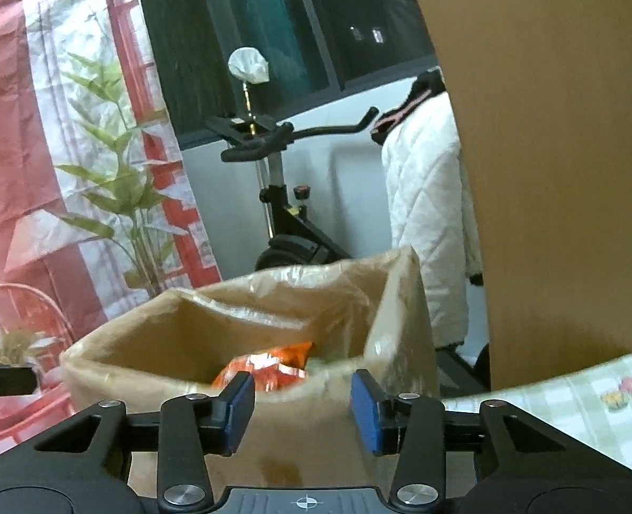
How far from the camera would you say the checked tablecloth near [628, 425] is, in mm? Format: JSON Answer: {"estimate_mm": 305}
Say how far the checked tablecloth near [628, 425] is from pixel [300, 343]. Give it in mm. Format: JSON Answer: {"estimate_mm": 385}
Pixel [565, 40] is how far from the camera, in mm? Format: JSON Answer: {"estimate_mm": 364}
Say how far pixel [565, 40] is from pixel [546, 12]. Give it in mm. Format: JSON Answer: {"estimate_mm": 42}
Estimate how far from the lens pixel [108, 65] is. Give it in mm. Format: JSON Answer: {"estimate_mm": 983}
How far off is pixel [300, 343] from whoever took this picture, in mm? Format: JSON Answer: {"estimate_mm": 405}
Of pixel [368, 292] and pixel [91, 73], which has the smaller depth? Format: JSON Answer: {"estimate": "pixel [368, 292]"}
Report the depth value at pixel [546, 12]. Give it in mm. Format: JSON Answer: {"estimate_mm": 365}
